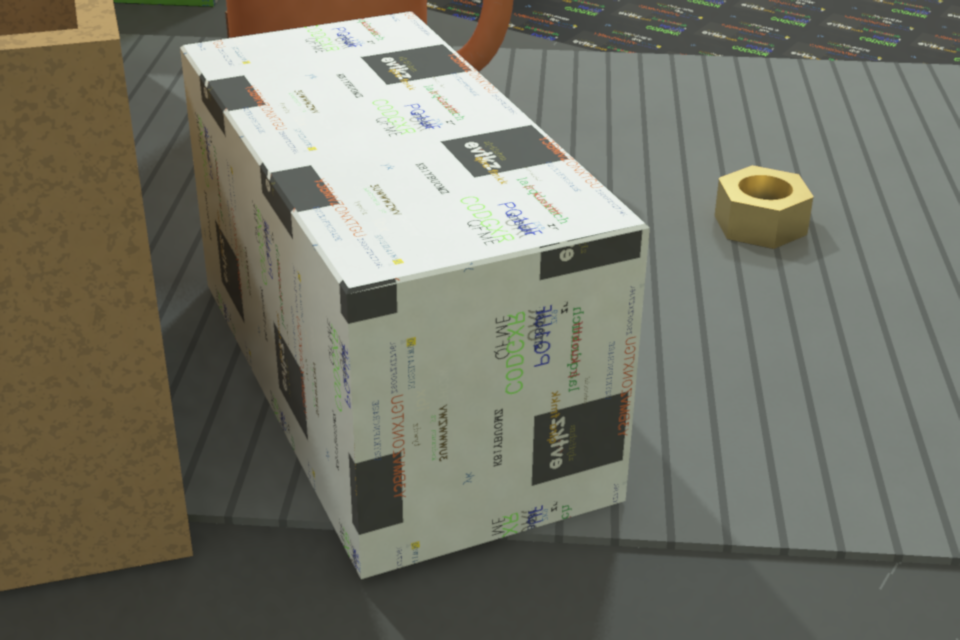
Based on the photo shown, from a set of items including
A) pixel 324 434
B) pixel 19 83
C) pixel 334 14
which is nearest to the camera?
pixel 19 83

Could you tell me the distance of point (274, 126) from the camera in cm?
31.4

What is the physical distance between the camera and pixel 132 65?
1.740 feet

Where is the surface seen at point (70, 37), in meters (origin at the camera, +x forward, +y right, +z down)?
(0.236, -0.071, -0.049)

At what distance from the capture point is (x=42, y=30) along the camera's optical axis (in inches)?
20.63

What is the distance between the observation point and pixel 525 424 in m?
0.292

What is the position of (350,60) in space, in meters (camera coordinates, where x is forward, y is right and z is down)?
(0.347, -0.033, -0.066)

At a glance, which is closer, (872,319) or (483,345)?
(483,345)

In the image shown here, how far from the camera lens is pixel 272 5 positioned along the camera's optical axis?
0.444 m

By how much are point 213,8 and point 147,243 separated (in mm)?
355

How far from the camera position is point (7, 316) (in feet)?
0.847

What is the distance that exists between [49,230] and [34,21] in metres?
0.301

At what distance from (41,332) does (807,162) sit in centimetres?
28.8

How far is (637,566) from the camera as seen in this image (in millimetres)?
303

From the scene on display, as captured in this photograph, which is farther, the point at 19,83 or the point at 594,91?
the point at 594,91

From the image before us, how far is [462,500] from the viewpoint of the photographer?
0.295m

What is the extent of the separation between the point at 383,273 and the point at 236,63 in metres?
0.110
